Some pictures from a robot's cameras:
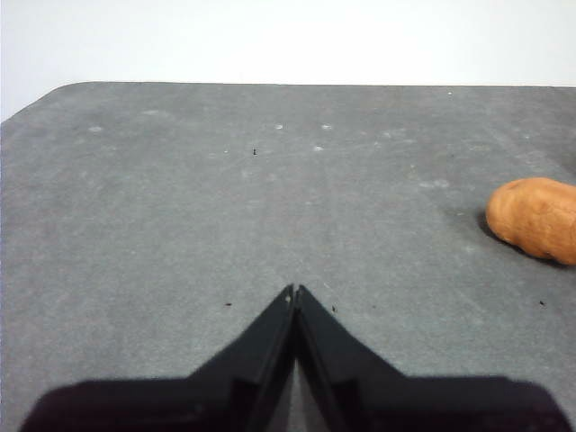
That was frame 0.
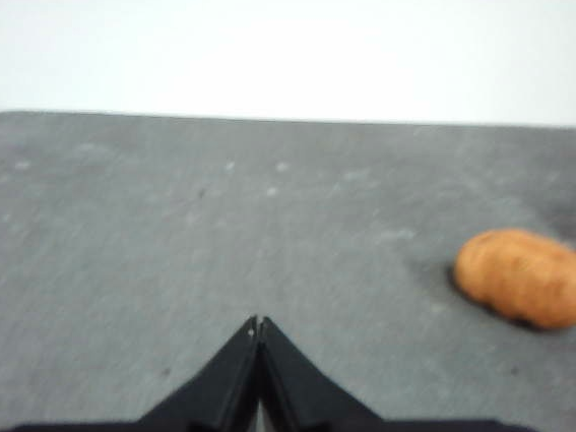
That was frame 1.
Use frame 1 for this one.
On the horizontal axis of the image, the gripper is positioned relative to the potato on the left.
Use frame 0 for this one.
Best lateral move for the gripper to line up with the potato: right.
